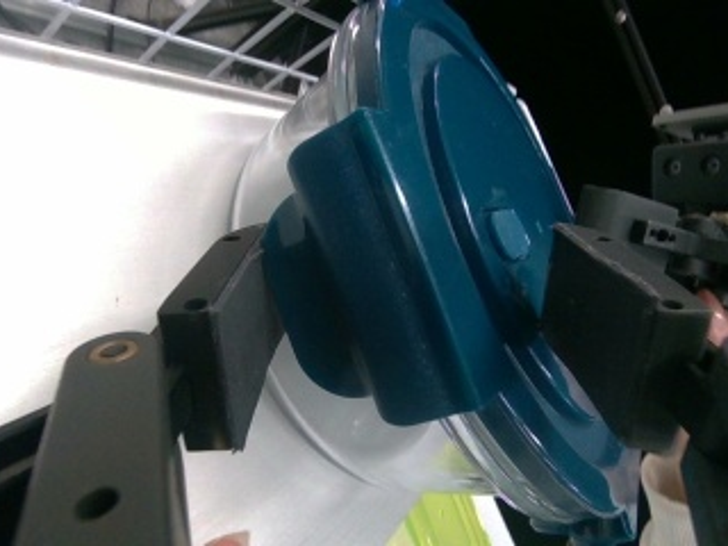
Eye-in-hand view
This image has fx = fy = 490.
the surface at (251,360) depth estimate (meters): 0.087
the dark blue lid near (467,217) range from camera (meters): 0.096
